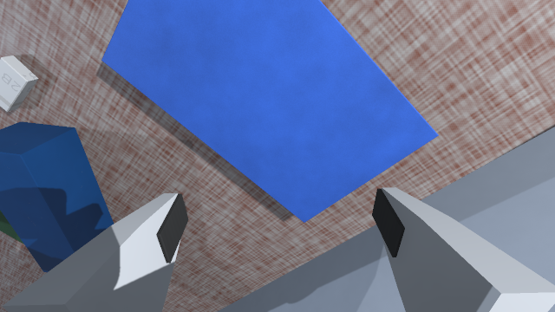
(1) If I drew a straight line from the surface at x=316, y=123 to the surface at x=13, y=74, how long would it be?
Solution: 11.8 inches.
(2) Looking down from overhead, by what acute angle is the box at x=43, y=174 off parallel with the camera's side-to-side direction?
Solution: 88°.
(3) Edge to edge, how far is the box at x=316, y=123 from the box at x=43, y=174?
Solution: 4.5 inches.
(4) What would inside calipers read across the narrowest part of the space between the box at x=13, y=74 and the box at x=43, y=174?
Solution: 0.6 inches.
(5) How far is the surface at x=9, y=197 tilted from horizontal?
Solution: 0°.
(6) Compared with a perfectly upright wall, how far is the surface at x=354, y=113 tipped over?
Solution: 90°.
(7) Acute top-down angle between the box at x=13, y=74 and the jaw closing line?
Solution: 36°.
